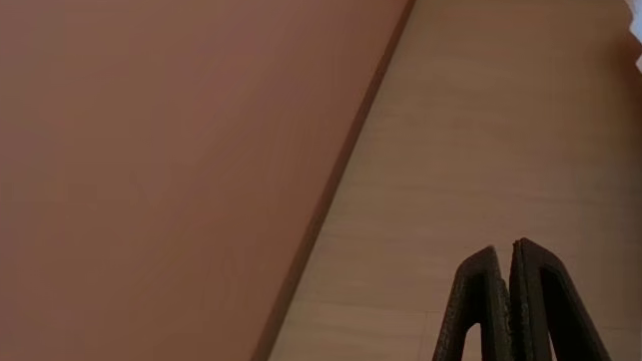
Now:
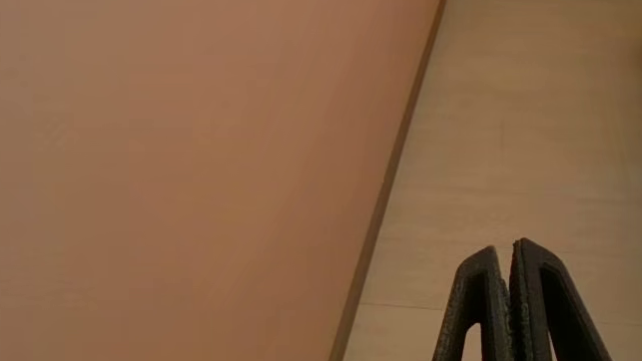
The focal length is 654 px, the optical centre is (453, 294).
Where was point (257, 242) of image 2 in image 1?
[148, 236]
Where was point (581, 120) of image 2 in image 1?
[535, 120]
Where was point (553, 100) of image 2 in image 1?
[509, 100]
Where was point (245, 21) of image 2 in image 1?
[125, 16]
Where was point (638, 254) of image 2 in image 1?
[577, 254]
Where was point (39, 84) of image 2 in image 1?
out of view
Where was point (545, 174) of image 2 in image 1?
[493, 173]
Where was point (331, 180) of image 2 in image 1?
[252, 177]
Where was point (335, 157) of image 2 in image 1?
[258, 153]
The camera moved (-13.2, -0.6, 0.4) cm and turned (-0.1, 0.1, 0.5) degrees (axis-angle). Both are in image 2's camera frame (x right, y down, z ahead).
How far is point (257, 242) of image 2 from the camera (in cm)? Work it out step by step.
In image 1: (148, 236)
Lens distortion: small
With the camera's turn undone = (148, 236) rotated by (0.1, -0.1, -0.5) degrees = (146, 237)
Parallax in x = 146 − 257 = -111 px
Pixels from centre = 146 − 453 = -307 px
Depth = (focal length × move right − pixels from centre × move ahead) ÷ parallax = (654 × (-13.2) − (-307) × 0.4) ÷ (-111) = (-8632.8 − (-122.8)) ÷ (-111) = -8510 ÷ (-111) = 76.7 cm
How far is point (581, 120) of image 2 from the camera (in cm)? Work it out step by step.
In image 1: (535, 120)
Lens distortion: small
With the camera's turn undone = (535, 120) rotated by (0.1, -0.1, -0.5) degrees = (532, 118)
Parallax in x = 532 − 581 = -49 px
Pixels from centre = 532 − 453 = 79 px
Depth = (focal length × move right − pixels from centre × move ahead) ÷ parallax = (654 × (-13.2) − 79 × 0.4) ÷ (-49) = (-8632.8 − 31.6) ÷ (-49) = -8664.4 ÷ (-49) = 176.8 cm
